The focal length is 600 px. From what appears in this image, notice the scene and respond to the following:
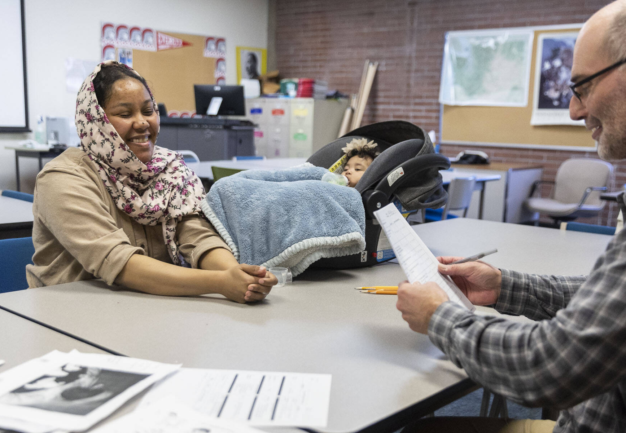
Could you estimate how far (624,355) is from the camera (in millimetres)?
861

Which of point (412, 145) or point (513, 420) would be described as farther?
point (412, 145)

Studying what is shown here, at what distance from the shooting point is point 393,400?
3.21 feet

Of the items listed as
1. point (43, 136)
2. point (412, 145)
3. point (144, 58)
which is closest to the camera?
point (412, 145)

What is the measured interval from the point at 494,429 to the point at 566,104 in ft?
20.8

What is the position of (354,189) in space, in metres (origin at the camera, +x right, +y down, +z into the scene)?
(0.12, -0.08, 1.76)

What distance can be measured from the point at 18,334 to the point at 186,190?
69 centimetres

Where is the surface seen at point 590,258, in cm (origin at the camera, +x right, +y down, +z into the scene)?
(98, 15, 217)

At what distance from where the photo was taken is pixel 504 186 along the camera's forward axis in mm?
6166

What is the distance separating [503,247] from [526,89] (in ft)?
17.5

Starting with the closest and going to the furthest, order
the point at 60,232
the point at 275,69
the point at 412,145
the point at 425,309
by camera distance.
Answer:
the point at 425,309 → the point at 60,232 → the point at 412,145 → the point at 275,69

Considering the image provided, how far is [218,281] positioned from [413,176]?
0.74 m

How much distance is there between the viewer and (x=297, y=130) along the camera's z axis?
321 inches

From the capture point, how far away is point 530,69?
7.03 metres

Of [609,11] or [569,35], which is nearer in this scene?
[609,11]

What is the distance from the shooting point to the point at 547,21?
6.90m

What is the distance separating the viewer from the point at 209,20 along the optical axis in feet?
27.4

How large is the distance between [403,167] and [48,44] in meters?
6.13

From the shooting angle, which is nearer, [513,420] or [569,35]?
[513,420]

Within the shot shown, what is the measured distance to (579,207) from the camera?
617 cm

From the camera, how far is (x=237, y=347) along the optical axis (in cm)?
117

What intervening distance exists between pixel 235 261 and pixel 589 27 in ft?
3.26

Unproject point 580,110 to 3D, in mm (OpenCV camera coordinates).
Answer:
(500, -199, 1152)
